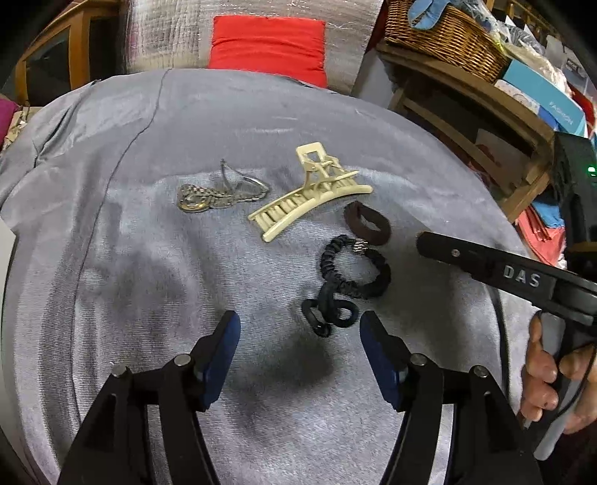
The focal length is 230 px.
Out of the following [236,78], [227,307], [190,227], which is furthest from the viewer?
[236,78]

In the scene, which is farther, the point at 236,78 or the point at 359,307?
the point at 236,78

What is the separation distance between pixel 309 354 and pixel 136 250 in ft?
0.515

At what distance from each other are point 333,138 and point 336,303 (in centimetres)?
27.0

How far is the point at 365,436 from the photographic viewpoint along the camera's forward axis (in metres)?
0.105

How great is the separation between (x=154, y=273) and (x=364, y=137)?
14.62 inches

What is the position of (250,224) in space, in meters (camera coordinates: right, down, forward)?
(-0.039, -0.025, 0.182)

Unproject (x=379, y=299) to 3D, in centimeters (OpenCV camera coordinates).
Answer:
(6.1, 3.3, 16.2)

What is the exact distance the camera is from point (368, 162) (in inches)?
11.26

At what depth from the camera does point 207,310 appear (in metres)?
0.135

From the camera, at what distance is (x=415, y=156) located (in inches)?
13.90

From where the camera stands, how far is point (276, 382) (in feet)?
0.389

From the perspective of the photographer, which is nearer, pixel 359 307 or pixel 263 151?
pixel 359 307

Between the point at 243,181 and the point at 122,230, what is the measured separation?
128mm

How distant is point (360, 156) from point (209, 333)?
0.289 meters

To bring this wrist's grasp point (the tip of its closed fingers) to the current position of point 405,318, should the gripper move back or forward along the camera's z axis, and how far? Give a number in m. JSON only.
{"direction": "forward", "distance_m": 0.026}

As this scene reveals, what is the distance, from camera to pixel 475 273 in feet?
0.322

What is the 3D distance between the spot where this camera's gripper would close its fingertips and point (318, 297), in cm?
2.4

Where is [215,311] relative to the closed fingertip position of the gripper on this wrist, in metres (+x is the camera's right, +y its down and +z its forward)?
(-0.052, 0.001, 0.006)

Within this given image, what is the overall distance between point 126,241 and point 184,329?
10.4cm

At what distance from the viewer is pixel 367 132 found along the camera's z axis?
36.6 centimetres

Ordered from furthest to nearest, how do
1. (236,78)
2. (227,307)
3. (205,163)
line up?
(236,78), (205,163), (227,307)

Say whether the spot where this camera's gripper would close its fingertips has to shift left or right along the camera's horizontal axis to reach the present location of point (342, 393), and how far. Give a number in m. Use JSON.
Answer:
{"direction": "right", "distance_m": 0.028}

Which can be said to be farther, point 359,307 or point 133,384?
point 359,307

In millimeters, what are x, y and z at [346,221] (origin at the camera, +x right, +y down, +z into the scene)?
(42, -29, 192)

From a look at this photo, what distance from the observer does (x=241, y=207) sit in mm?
193

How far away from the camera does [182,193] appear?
18.4 cm
